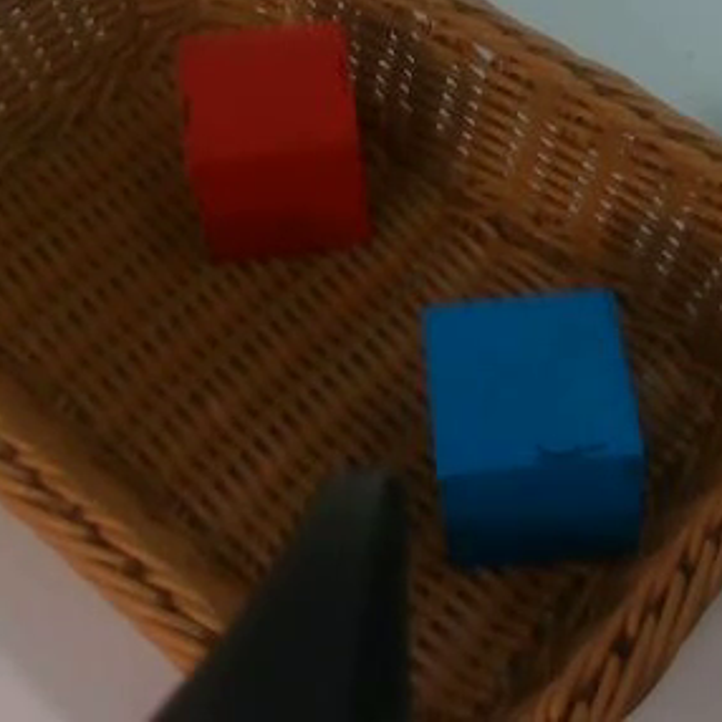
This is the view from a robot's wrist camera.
If this photo were turned upside down, would the blue cube near (533,420) show up to the right or left of the red cube near (273,137)?
left
Split the photo with one vertical cut so the blue cube near (533,420) and the red cube near (273,137) land in different parts: is the blue cube near (533,420) in the left or right part?
right
